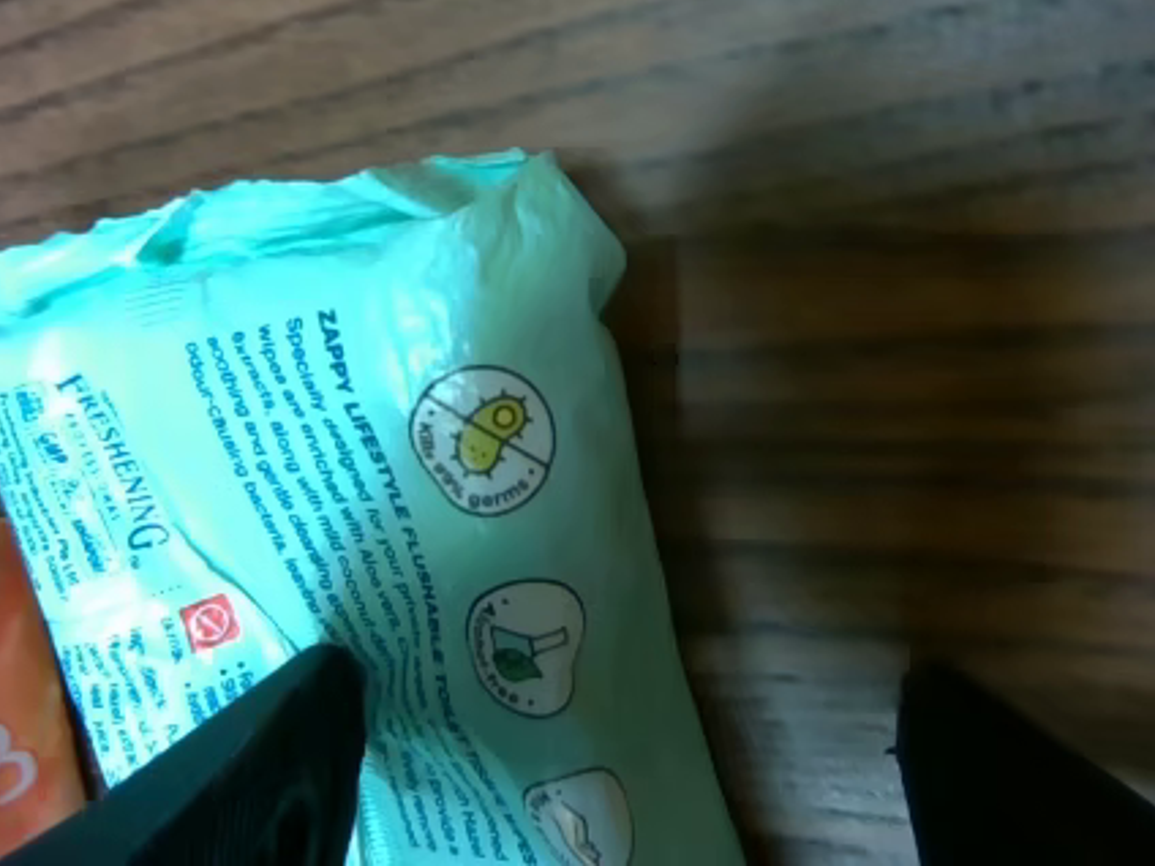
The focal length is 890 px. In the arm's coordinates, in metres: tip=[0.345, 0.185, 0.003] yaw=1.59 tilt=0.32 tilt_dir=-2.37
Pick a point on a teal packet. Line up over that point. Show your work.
Teal packet: at (287, 377)
Spot straight below the gripper: (638, 695)
Error right in the image ≈ -0.035 m
Error up in the image ≈ 0.035 m
Image right, in the arm's axes = (cos(yaw), sin(yaw)) = (cos(1.59), sin(1.59)) = (-0.019, 1.000)
Image up, in the arm's axes = (-sin(yaw), cos(yaw)) = (-1.000, -0.019)
Move = error right × image right + error up × image up = -0.035 × (-0.019, 1.000) + 0.035 × (-1.000, -0.019) = (-0.034, -0.036) m
Target = tip + move = (0.345, 0.185) + (-0.034, -0.036) = (0.311, 0.149) m
Length of the move = √((-0.034)² + (-0.036)²) = 0.050 m
Lined up to begin with (within 0.02 m)? 0.050 ≥ 0.02, so no
